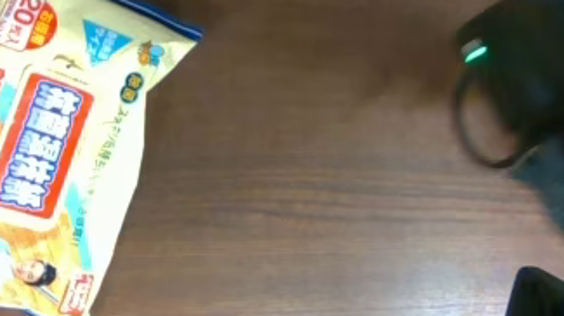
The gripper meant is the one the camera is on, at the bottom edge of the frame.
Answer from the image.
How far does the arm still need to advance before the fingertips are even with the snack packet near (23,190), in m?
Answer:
0.216
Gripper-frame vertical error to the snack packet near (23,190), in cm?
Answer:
12.7 down
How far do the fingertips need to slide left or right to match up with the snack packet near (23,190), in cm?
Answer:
13.0 left
